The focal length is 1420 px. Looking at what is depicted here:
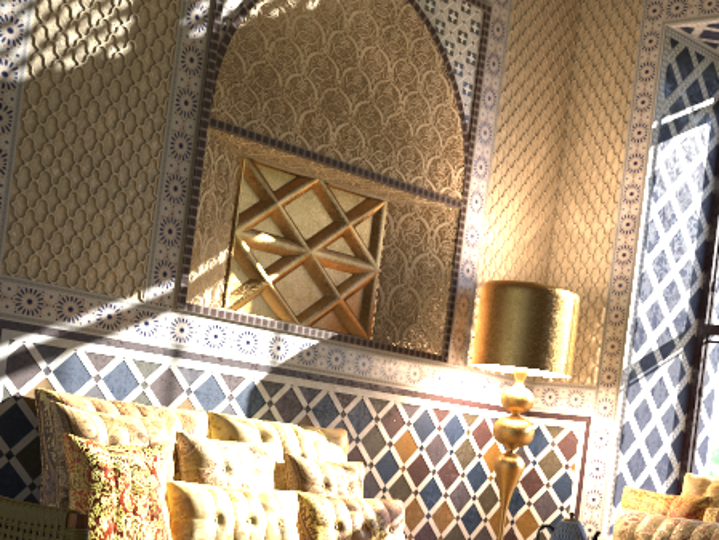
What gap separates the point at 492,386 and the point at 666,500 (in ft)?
5.96

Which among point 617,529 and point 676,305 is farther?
point 676,305

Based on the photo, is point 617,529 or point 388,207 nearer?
point 617,529

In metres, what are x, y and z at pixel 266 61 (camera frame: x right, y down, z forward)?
(-0.57, -1.30, 9.39)

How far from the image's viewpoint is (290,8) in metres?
9.51

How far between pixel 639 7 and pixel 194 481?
17.6ft

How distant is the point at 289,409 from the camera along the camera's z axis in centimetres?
950

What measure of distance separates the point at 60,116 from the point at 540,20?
4386 mm

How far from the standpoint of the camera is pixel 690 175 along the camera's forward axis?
11265 millimetres

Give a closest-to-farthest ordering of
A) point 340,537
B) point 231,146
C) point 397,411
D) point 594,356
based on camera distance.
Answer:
point 340,537 < point 231,146 < point 397,411 < point 594,356

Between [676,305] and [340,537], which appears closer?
[340,537]

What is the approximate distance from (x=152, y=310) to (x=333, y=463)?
151 cm

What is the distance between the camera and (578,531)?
682 cm

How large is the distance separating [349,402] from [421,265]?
1269 millimetres

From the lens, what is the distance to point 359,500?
898 cm

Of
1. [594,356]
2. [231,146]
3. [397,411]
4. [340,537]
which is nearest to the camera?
[340,537]

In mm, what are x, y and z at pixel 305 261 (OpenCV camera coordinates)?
(-368, -47, 9977)

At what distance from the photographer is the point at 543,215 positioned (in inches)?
446

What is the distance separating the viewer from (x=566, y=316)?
10154 millimetres

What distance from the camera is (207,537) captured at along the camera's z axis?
8003mm

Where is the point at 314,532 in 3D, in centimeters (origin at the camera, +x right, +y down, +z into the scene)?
(-28, 160, 861)

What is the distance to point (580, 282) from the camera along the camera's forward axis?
1112cm

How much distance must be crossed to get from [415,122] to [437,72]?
1.43 ft
